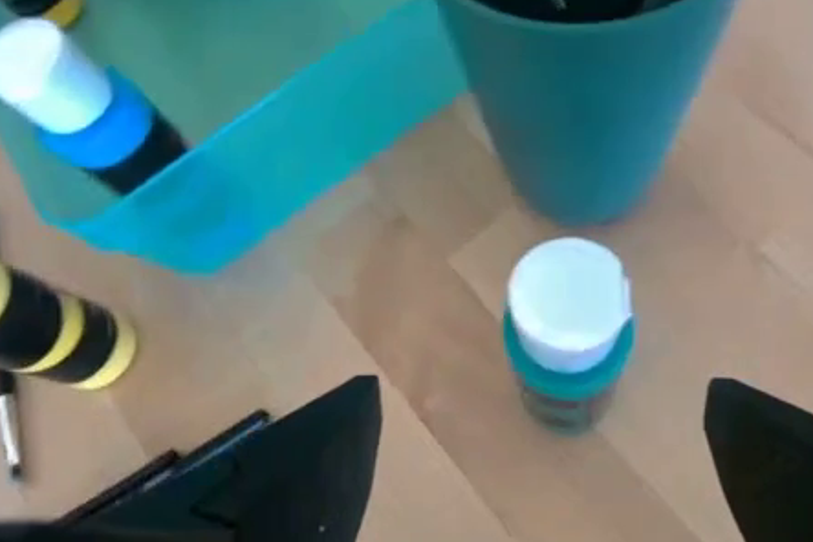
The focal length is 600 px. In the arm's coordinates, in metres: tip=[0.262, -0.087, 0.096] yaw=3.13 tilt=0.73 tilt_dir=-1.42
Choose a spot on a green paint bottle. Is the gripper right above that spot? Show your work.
Green paint bottle: pixel (564, 325)
Where the gripper would land: (568, 463)
Error right in the picture ≈ 0.003 m
Error up in the picture ≈ 0.019 m
Picture right, in the arm's axes = (cos(yaw), sin(yaw)) = (cos(3.13), sin(3.13)) = (-1.000, 0.012)
Picture up, in the arm's axes = (-sin(yaw), cos(yaw)) = (-0.012, -1.000)
Move = error right · picture right + error up · picture up = 0.003 · (-1.000, 0.012) + 0.019 · (-0.012, -1.000) = (-0.003, -0.019) m
Goal = tip + move = (0.262, -0.087) + (-0.003, -0.019) = (0.259, -0.106) m
Length of the move = √((-0.003)² + (-0.019)²) = 0.019 m
Lined up (within 0.02 m)? 0.019 < 0.02, so yes
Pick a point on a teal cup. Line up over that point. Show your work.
Teal cup: pixel (579, 86)
Where the gripper would land: (568, 463)
Error right in the picture ≈ 0.008 m
Error up in the picture ≈ 0.079 m
Picture right, in the arm's axes = (cos(yaw), sin(yaw)) = (cos(3.13), sin(3.13)) = (-1.000, 0.012)
Picture up, in the arm's axes = (-sin(yaw), cos(yaw)) = (-0.012, -1.000)
Move = error right · picture right + error up · picture up = 0.008 · (-1.000, 0.012) + 0.079 · (-0.012, -1.000) = (-0.009, -0.079) m
Goal = tip + move = (0.262, -0.087) + (-0.009, -0.079) = (0.253, -0.166) m
Length of the move = √((-0.009)² + (-0.079)²) = 0.080 m
Already lined up (within 0.02 m)? 0.080 ≥ 0.02, so no
